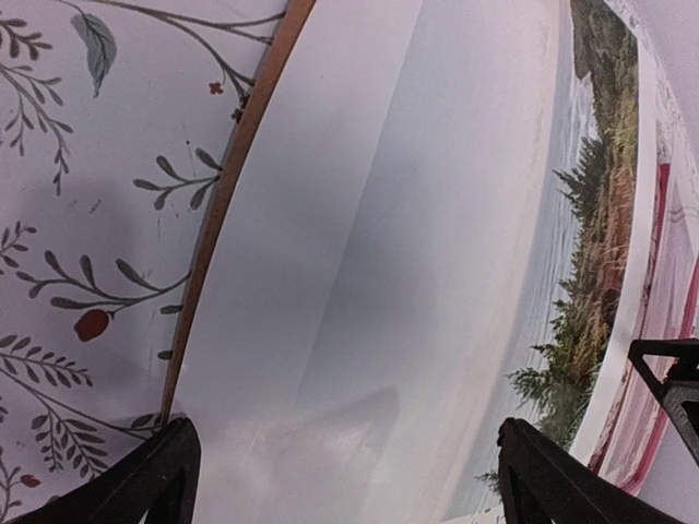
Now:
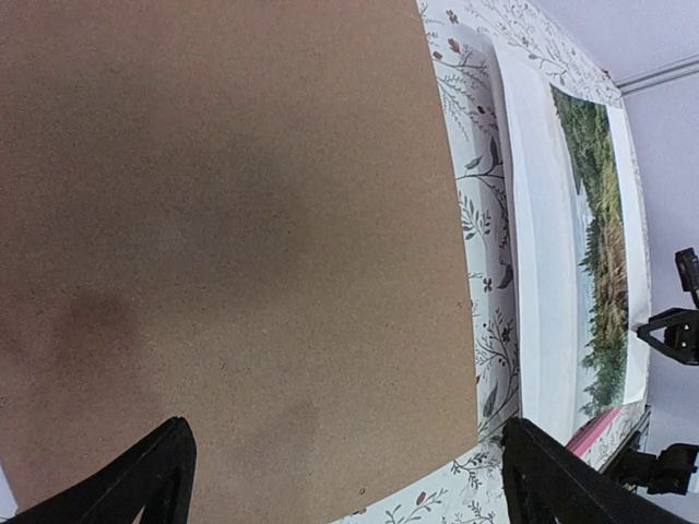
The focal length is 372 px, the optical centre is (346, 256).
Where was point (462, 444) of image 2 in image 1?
hidden
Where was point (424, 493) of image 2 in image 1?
hidden
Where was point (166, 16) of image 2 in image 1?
out of view
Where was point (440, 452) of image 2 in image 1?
hidden
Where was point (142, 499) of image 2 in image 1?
on the gripper
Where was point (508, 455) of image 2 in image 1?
on the gripper
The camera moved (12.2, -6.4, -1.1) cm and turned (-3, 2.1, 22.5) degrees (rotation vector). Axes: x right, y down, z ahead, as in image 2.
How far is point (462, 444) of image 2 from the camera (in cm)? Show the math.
In image 1: hidden, so can't triangulate
Estimated depth ~ 25.1 cm
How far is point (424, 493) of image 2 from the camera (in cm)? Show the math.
In image 1: hidden, so can't triangulate
Estimated depth ~ 23.3 cm
